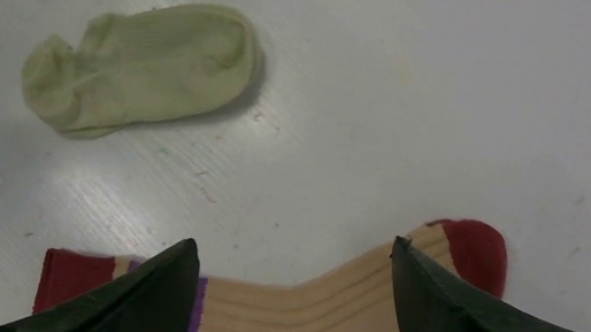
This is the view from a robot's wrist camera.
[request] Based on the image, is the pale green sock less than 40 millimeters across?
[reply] no
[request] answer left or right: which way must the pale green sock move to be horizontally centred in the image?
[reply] right
